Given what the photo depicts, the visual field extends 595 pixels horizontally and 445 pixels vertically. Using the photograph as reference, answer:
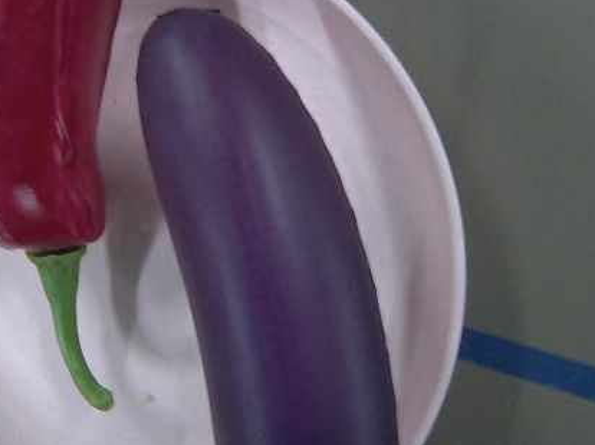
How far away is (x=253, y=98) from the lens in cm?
15.7

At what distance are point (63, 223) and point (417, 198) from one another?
10.0cm

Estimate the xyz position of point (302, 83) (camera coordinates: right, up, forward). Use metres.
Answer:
(0.002, 0.043, 0.203)

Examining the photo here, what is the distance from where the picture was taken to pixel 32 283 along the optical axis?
0.753 feet

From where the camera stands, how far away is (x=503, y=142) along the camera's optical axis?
205mm

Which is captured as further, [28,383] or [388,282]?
[28,383]

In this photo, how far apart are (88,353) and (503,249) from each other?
0.14 metres

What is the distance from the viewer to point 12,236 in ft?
0.61

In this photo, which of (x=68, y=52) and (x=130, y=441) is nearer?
(x=68, y=52)

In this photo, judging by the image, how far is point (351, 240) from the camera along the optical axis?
0.521ft

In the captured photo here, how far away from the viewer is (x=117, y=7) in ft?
0.61

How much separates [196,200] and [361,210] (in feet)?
0.22

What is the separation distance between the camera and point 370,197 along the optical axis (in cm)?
20.1

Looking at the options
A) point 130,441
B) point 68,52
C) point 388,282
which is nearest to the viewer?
point 68,52

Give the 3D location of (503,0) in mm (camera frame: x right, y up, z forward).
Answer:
(63, 68, 204)

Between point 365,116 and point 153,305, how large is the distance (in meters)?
0.09

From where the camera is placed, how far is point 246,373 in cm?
15.0

